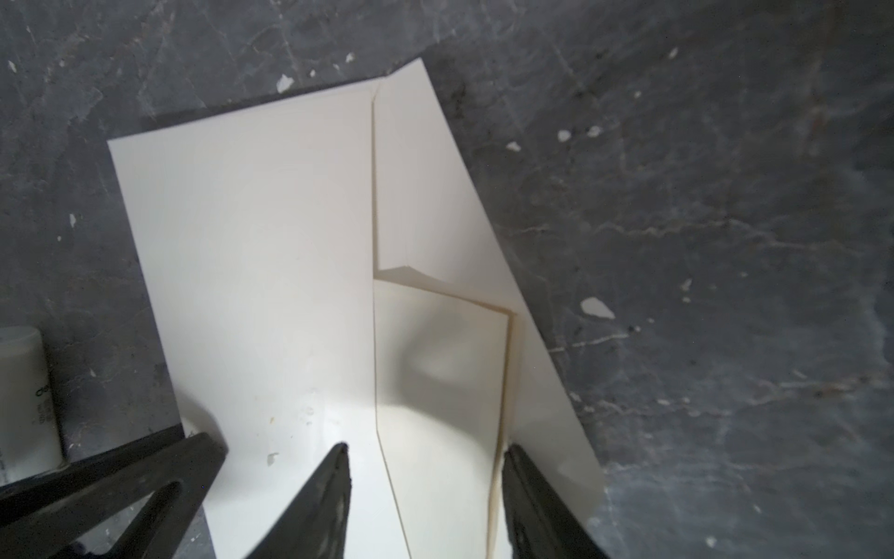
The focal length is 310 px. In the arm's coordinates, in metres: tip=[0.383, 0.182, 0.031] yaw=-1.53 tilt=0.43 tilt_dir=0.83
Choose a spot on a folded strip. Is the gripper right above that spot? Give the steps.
Folded strip: at (436, 362)
Spot straight below the gripper: (438, 426)
Error right in the picture ≈ 0.000 m
Error up in the picture ≈ 0.022 m
Picture right, in the arm's axes = (cos(yaw), sin(yaw)) = (cos(-1.53), sin(-1.53)) = (0.041, -0.999)
Picture up, in the arm's axes = (-sin(yaw), cos(yaw)) = (0.999, 0.041)
Move = error right · picture right + error up · picture up = 0.000 · (0.041, -0.999) + 0.022 · (0.999, 0.041) = (0.022, 0.001) m
New position = tip + move = (0.383, 0.182) + (0.022, 0.001) = (0.405, 0.183) m
Distance to move = √(0.022² + 0.001²) = 0.022 m
Lined up (within 0.02 m)? 0.022 ≥ 0.02, so no
